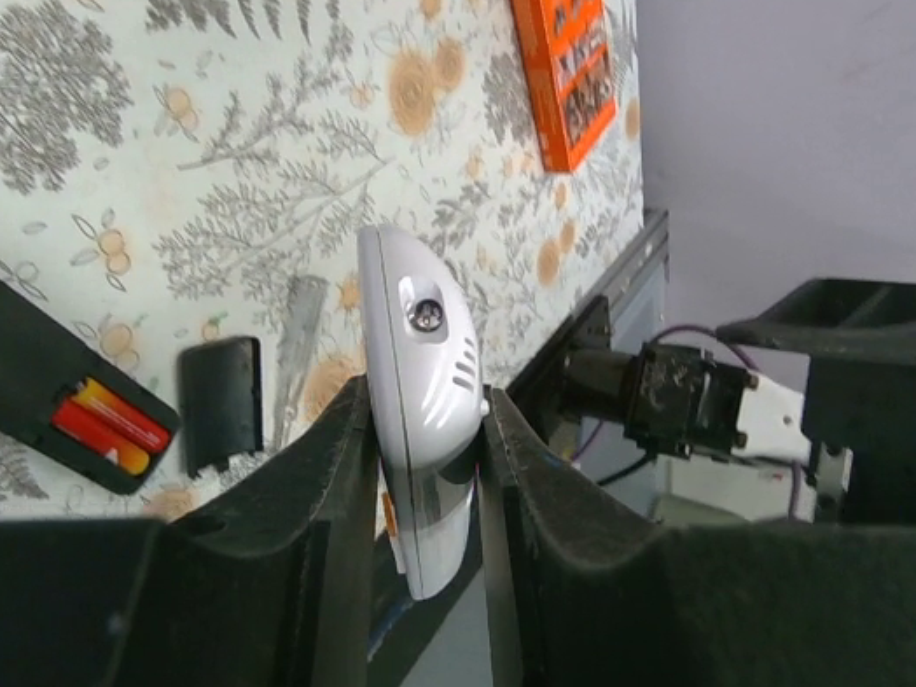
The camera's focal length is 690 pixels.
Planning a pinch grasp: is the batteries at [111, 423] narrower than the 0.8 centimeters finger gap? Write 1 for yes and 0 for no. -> 0
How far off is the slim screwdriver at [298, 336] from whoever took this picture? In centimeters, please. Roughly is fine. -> Looks like 34 centimeters.
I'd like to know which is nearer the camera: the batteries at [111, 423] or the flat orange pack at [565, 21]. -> It's the batteries.
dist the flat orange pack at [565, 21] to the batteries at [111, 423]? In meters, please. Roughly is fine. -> I'd say 0.39 meters.
